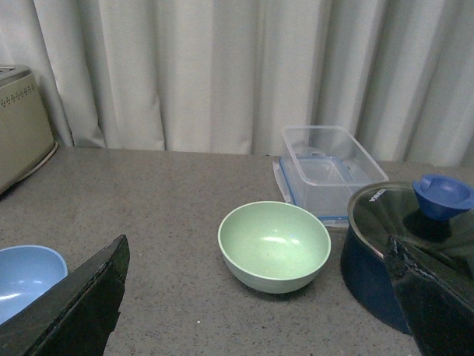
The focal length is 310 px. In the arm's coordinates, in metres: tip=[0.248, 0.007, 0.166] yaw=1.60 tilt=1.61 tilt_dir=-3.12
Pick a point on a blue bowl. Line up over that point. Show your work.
Blue bowl: at (444, 196)
Where the gripper would land: below the image
Gap right in the image ≈ 0.217 m
Gap up in the image ≈ 0.191 m
Image right, in the arm's axes = (cos(yaw), sin(yaw)) = (cos(1.60), sin(1.60)) = (-0.029, 1.000)
Image up, in the arm's axes = (-sin(yaw), cos(yaw)) = (-1.000, -0.029)
Move = gap right · image right + gap up · image up = 0.217 · (-0.029, 1.000) + 0.191 · (-1.000, -0.029) = (-0.197, 0.211) m
New position = tip + move = (0.248, 0.007) + (-0.197, 0.211) = (0.051, 0.218) m
Length of the move = √((-0.197)² + 0.211²) = 0.289 m
Lined up before moving (within 0.02 m)? 0.289 ≥ 0.02, so no
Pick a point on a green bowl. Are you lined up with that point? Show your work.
Green bowl: at (274, 243)
Where the gripper would land: below the image
Gap right in the image ≈ 0.057 m
Gap up in the image ≈ 0.256 m
Image right, in the arm's axes = (cos(yaw), sin(yaw)) = (cos(1.60), sin(1.60)) = (-0.029, 1.000)
Image up, in the arm's axes = (-sin(yaw), cos(yaw)) = (-1.000, -0.029)
Move = gap right · image right + gap up · image up = 0.057 · (-0.029, 1.000) + 0.256 · (-1.000, -0.029) = (-0.258, 0.050) m
New position = tip + move = (0.248, 0.007) + (-0.258, 0.050) = (-0.010, 0.057) m
Length of the move = √((-0.258)² + 0.050²) = 0.263 m
Lined up (within 0.02 m)? 0.263 ≥ 0.02, so no
